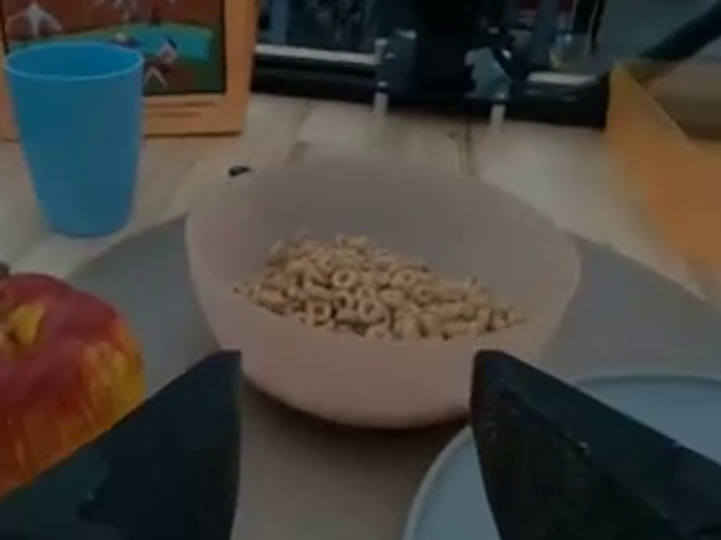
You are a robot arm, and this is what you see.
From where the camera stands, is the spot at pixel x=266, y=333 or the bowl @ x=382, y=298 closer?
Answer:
the spot at pixel x=266, y=333
